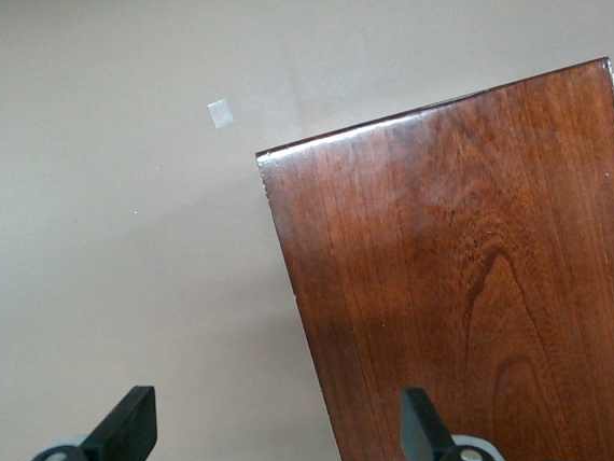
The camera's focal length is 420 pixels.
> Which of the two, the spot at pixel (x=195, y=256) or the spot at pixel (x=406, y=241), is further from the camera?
The spot at pixel (x=195, y=256) is further away.
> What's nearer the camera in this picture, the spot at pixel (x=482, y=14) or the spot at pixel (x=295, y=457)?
The closer one is the spot at pixel (x=482, y=14).
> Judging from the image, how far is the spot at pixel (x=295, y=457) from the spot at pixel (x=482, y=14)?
24.0 inches
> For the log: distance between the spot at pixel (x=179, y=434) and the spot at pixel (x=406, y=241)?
The distance is about 17.9 inches.
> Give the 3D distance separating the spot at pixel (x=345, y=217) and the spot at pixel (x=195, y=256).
Close to 11.3 inches.
